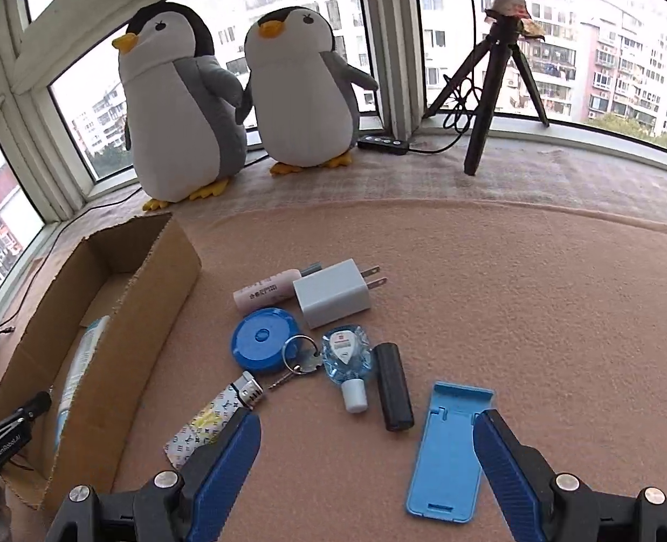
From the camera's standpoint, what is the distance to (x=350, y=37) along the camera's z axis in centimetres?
38.0

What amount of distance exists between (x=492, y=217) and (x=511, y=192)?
0.058m

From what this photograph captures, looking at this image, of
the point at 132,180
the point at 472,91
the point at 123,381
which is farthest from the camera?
the point at 132,180

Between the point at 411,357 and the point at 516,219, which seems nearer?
the point at 411,357

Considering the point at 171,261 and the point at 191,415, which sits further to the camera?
the point at 171,261

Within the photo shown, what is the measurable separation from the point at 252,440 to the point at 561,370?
186 millimetres

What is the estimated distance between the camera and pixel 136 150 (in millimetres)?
392

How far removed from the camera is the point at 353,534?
0.132 m

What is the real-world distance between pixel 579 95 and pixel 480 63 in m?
0.199

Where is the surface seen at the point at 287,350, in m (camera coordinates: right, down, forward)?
(-0.030, 0.050, 0.210)

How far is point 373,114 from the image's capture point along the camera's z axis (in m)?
0.460

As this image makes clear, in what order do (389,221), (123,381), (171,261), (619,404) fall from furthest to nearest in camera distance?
(389,221) > (171,261) > (123,381) > (619,404)

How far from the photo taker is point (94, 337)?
24.5 cm

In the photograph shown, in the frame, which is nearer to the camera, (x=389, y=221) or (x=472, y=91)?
(x=389, y=221)

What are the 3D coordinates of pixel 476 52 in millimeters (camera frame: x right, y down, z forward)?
(154, -266, 303)

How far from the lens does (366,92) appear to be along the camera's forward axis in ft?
1.437

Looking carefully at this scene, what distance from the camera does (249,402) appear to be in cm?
19.3

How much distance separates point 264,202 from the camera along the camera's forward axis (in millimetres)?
375

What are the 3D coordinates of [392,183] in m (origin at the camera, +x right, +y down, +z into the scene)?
(0.062, -0.097, 0.352)

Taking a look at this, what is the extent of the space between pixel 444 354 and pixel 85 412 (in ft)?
0.783

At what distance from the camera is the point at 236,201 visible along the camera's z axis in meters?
0.395

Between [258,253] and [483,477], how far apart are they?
257 millimetres

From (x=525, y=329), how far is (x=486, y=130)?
233mm
